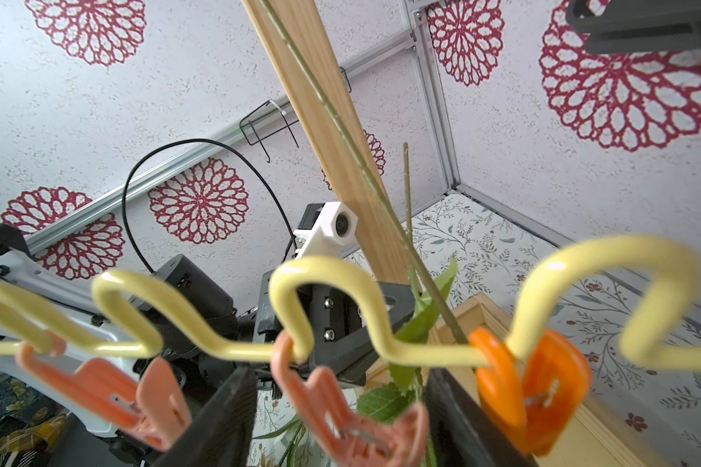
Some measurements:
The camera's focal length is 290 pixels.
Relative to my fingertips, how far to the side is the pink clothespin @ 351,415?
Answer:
3 mm right, roughly.
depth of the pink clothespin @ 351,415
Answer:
Estimated at 93 mm.
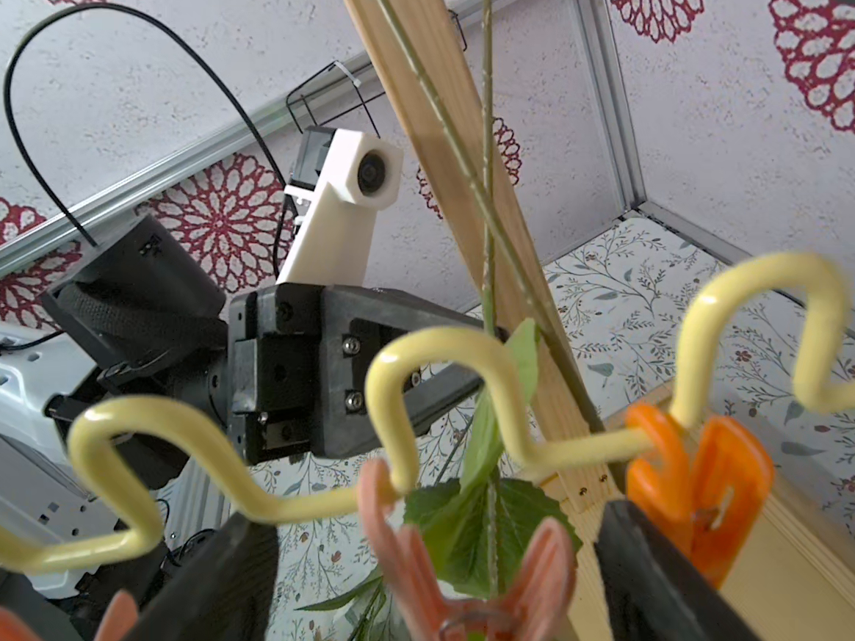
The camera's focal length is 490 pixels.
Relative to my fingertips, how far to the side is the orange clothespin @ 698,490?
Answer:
47 mm right, roughly.
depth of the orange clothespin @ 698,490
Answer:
Estimated at 90 mm.
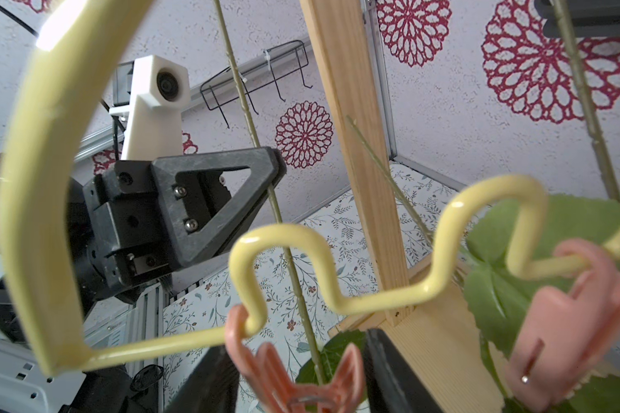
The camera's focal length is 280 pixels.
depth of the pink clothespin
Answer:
Estimated at 92 mm.
